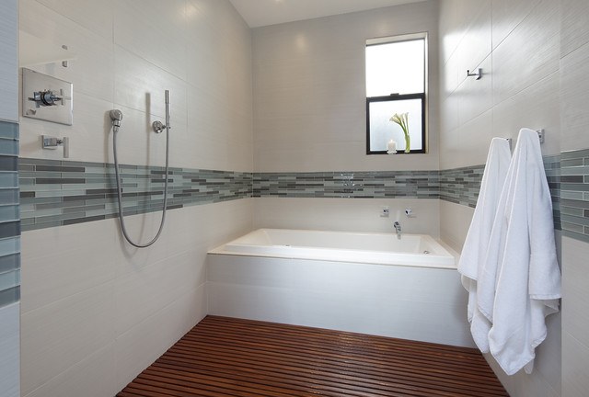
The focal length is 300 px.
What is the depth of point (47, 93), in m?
1.217
